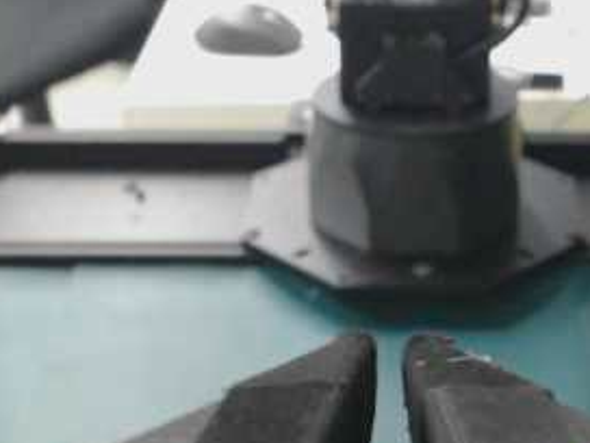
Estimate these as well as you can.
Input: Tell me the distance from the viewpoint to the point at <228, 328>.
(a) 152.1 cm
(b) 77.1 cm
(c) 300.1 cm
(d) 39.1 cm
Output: b
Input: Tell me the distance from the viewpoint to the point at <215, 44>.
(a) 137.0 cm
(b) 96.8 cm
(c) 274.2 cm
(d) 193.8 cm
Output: a
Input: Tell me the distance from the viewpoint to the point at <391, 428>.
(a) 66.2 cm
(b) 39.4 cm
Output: a
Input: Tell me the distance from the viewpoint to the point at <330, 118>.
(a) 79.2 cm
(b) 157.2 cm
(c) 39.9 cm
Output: a
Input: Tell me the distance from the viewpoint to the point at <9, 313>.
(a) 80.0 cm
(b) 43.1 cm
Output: a
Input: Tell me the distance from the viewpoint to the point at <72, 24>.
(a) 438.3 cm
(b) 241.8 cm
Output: b
